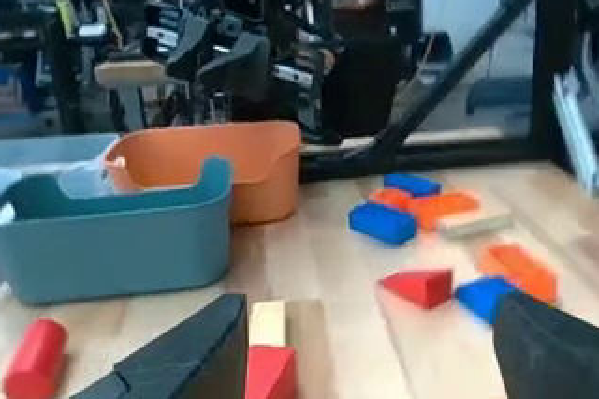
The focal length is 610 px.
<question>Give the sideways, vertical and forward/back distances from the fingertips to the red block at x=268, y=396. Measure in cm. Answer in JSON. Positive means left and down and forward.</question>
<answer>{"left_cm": 3.7, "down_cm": 15.2, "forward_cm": 18.6}</answer>
